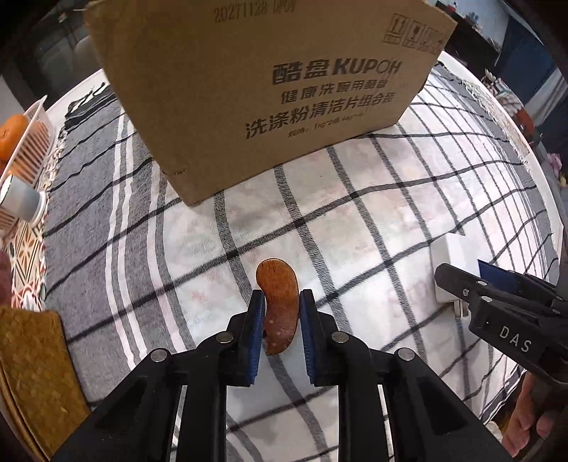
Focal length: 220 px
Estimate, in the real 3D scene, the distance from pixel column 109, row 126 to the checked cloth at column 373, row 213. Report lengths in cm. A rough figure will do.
Around 31 cm.
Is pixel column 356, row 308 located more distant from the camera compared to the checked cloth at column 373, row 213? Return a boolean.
false
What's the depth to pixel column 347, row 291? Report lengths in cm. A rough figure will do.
14 cm, roughly.
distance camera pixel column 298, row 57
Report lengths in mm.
76 mm from the camera.
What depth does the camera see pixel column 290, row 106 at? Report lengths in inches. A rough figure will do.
Its depth is about 4 in.
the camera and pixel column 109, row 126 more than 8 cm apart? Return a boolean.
true
